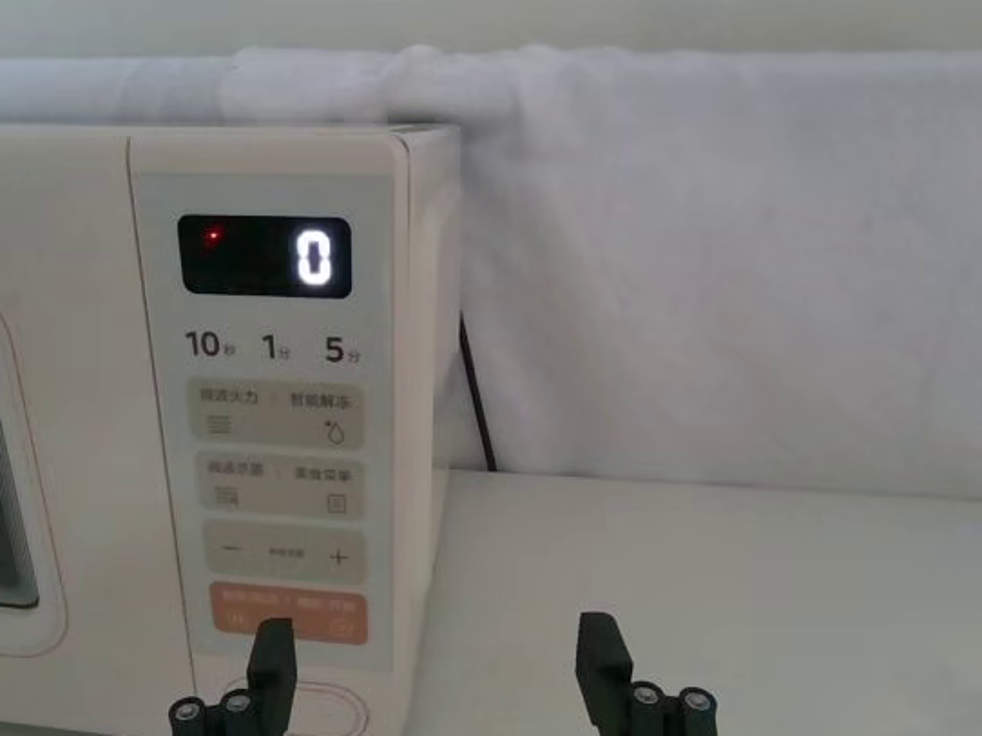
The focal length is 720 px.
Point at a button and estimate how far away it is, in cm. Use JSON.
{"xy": [327, 555], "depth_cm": 24.9}
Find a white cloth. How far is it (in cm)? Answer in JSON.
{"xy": [722, 280], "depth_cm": 47.7}
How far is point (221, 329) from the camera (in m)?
0.222
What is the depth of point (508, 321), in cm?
51.5
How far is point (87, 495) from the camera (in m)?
0.254
